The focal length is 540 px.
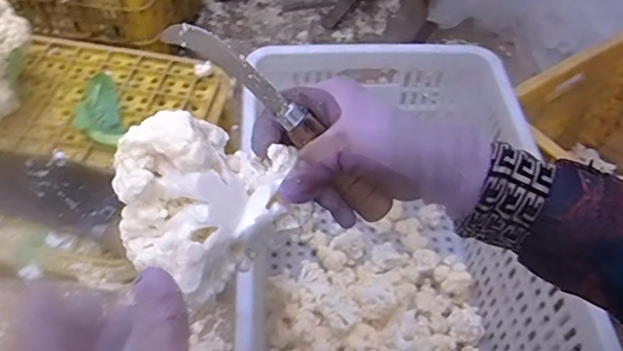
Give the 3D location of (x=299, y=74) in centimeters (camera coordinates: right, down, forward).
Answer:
(-1.8, -14.6, 77.9)

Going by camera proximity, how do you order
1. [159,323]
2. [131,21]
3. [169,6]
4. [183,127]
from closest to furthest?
[159,323] → [183,127] → [131,21] → [169,6]

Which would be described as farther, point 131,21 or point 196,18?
point 196,18

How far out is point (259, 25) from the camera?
132.9 centimetres

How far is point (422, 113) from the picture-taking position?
87.3cm

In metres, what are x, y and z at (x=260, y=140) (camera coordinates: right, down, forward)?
(-0.034, -0.023, 0.354)

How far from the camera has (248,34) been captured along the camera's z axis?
1.310 metres

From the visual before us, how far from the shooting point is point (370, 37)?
1.320 m

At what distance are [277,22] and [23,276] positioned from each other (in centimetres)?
96.0

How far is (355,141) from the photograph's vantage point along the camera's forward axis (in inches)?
12.54

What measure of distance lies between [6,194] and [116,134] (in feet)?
0.436

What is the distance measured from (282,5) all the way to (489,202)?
117.8cm

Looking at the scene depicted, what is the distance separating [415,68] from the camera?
0.796 m

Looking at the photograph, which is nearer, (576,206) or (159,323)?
(159,323)

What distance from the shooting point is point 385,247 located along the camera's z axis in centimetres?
88.3

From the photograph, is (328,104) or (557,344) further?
(557,344)

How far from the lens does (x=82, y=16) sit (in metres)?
1.064

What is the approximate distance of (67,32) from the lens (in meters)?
1.093

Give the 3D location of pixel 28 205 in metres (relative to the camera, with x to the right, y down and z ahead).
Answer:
(-0.305, 0.032, 0.581)

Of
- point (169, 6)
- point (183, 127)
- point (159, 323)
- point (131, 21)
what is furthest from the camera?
point (169, 6)

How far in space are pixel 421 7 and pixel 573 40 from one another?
36.2 cm

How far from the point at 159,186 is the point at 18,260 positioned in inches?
12.39

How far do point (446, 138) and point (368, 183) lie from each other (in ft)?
0.190
